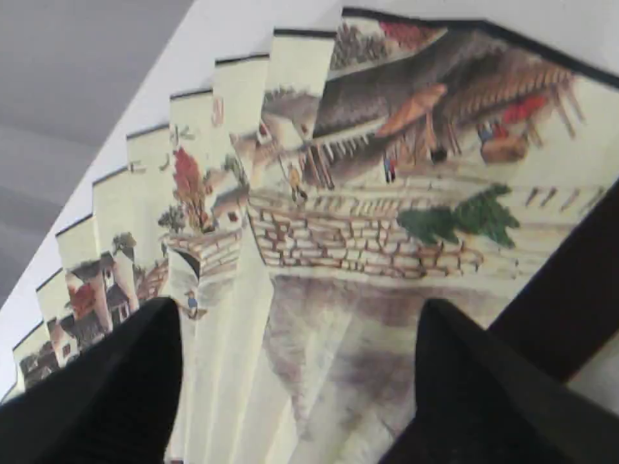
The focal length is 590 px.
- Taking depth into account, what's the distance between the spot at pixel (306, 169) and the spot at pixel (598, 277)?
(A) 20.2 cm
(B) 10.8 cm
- B
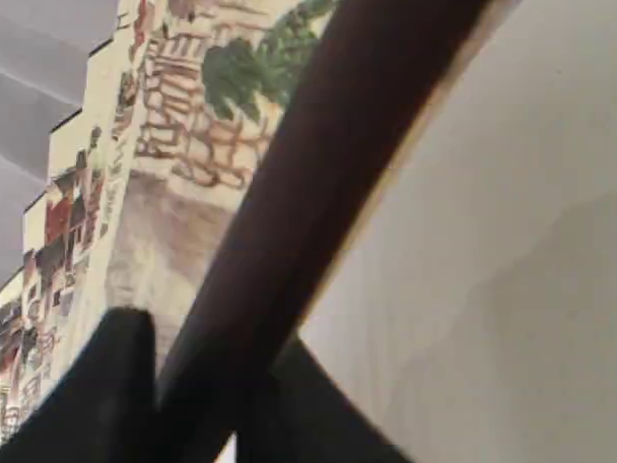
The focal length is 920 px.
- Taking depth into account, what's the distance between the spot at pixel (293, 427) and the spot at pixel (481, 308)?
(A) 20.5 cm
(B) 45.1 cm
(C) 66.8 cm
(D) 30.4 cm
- D
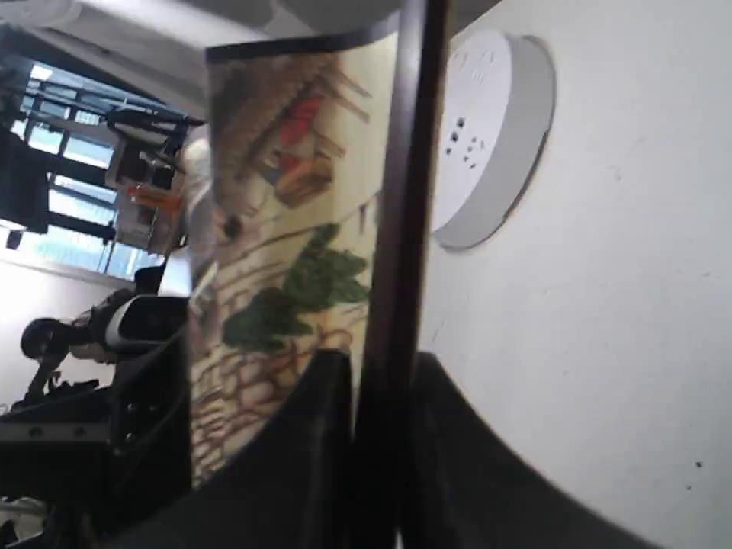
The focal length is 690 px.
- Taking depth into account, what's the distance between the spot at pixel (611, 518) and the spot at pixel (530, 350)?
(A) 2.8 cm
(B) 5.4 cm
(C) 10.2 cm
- C
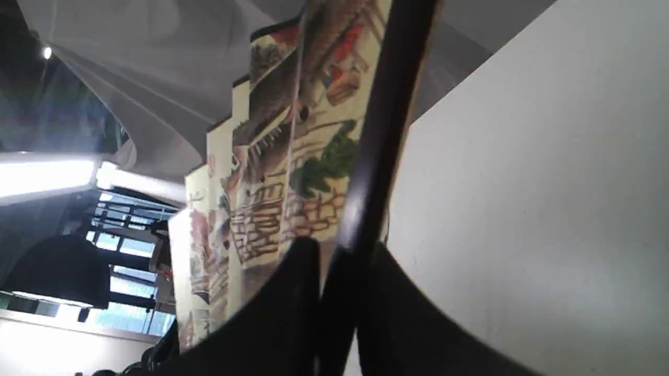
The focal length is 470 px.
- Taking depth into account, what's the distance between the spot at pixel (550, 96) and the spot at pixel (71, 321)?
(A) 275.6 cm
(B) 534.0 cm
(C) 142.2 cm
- B
